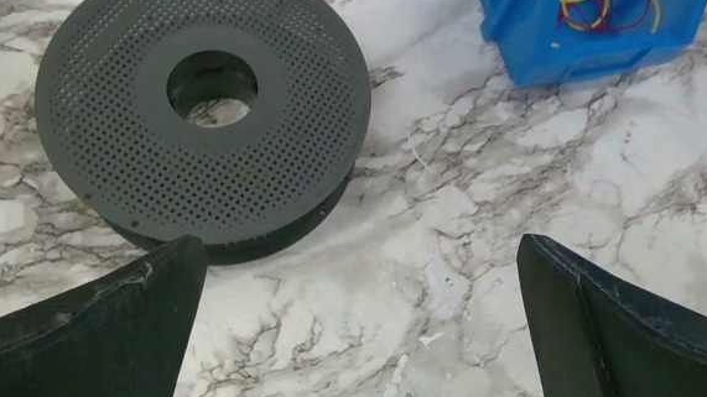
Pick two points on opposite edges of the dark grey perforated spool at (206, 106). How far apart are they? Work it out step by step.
Actual span ~ 19.6 cm
Edge pixels: (40, 71), (363, 140)
Span in the image = sqrt((363 - 40)**2 + (140 - 71)**2) = 330 px
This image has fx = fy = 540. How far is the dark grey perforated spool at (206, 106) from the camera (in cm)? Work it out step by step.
Depth = focal length * actual span / span in the image = 540 * 19.6 / 330 = 32.1 cm
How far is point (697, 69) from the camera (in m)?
0.505
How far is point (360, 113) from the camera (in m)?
0.344
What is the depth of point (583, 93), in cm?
46.9
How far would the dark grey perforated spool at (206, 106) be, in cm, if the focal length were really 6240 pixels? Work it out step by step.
Depth = focal length * actual span / span in the image = 6240 * 19.6 / 330 = 370.6 cm
